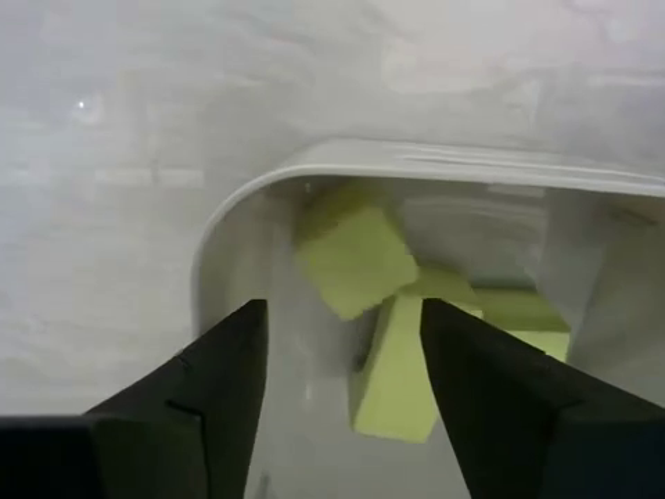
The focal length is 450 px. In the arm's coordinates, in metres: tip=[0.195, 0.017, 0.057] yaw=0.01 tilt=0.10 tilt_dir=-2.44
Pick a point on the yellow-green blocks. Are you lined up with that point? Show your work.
Yellow-green blocks: at (378, 293)
Where the gripper would land: (354, 261)
Offset right in the image ≈ 0.008 m
Offset up in the image ≈ -0.010 m
Image right, in the arm's axes = (cos(yaw), sin(yaw)) = (cos(0.01), sin(0.01)) = (1.000, 0.010)
Image up, in the arm's axes = (-sin(yaw), cos(yaw)) = (-0.010, 1.000)
Move = offset right × image right + offset up × image up = 0.008 × (1.000, 0.010) + (-0.010) × (-0.010, 1.000) = (0.008, -0.010) m
Target = tip + move = (0.195, 0.017) + (0.008, -0.010) = (0.203, 0.007) m
Length of the move = √(0.008² + (-0.010)²) = 0.013 m
Lined up (within 0.02 m)? 0.013 < 0.02, so yes
